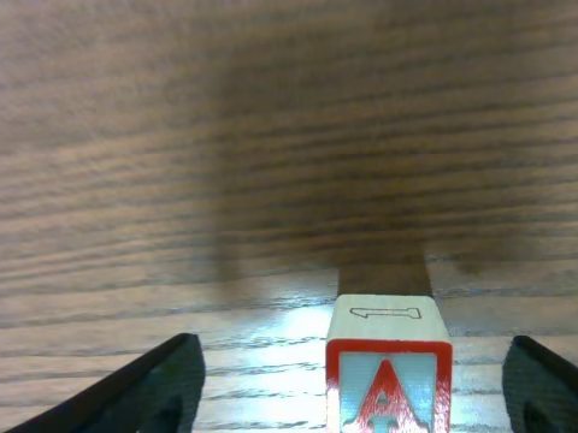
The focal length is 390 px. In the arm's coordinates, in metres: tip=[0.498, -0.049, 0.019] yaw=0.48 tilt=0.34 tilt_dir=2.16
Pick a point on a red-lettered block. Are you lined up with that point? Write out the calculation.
Red-lettered block: pixel (388, 349)
Going straight down, the gripper lands at: (345, 355)
Error right in the picture ≈ 0.010 m
Error up in the picture ≈ 0.004 m
Picture right, in the arm's axes = (cos(yaw), sin(yaw)) = (cos(0.48), sin(0.48)) = (0.887, 0.462)
Picture up, in the arm's axes = (-sin(yaw), cos(yaw)) = (-0.462, 0.887)
Move = error right · picture right + error up · picture up = 0.010 · (0.887, 0.462) + 0.004 · (-0.462, 0.887) = (0.007, 0.008) m
Goal = tip + move = (0.498, -0.049) + (0.007, 0.008) = (0.505, -0.041) m
Distance to move = √(0.007² + 0.008²) = 0.011 m
Lined up (within 0.02 m)? 0.011 < 0.02, so yes
